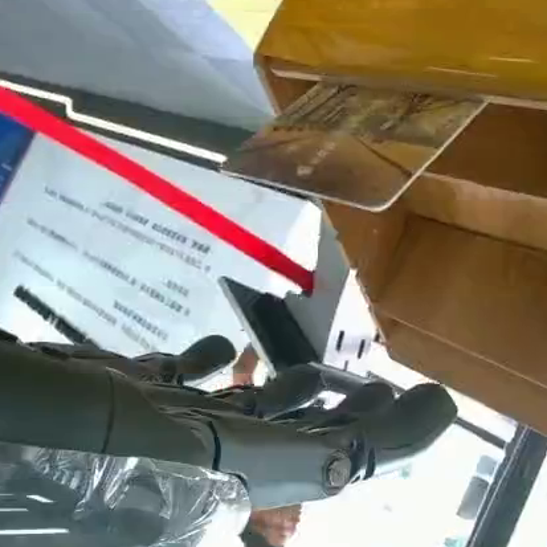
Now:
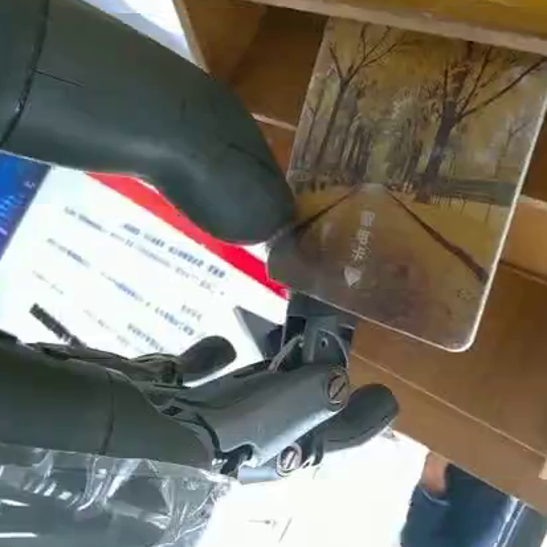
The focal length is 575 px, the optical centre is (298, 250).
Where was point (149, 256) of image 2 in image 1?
[131, 233]
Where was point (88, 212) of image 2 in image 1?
[68, 192]
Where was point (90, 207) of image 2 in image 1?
[71, 186]
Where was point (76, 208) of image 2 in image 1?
[56, 188]
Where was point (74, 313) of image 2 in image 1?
[59, 293]
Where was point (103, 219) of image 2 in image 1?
[85, 198]
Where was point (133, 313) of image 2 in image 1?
[118, 291]
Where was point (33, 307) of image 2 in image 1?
[18, 290]
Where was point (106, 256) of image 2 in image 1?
[89, 235]
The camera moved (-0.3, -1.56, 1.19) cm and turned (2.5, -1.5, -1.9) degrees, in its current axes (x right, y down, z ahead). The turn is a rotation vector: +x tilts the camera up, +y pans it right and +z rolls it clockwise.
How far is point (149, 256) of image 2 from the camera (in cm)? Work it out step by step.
In image 1: (131, 233)
Lens distortion: small
Without the rotation = (131, 233) rotated by (-2.5, 1.5, 1.9) degrees = (148, 253)
Shift in y = 253 - 256 = -3 px, too small to triangulate
Depth by eye ≈ 386.1 cm
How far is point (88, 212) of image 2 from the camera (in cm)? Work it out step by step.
In image 1: (68, 192)
Lens distortion: small
Without the rotation = (68, 192) rotated by (-2.5, 1.5, 1.9) degrees = (88, 210)
Shift in y = 210 - 212 = -2 px, too small to triangulate
Depth by eye ≈ 437.6 cm
